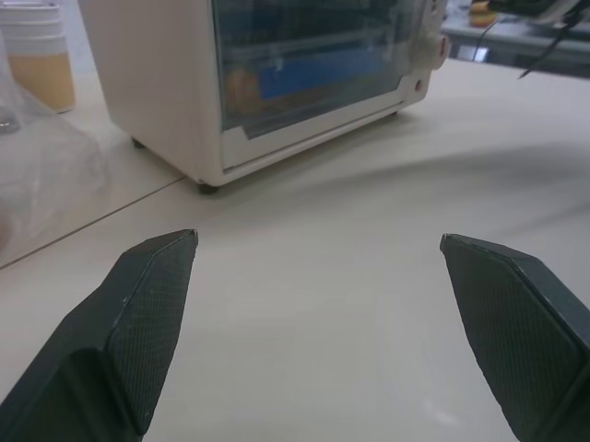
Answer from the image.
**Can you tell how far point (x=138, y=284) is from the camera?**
7 cm

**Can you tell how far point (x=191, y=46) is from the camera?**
21 cm

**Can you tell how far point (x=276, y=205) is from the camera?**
27 cm

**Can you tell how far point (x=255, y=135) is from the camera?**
27 cm

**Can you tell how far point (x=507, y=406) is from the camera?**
7 cm

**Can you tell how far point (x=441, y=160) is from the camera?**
33 cm

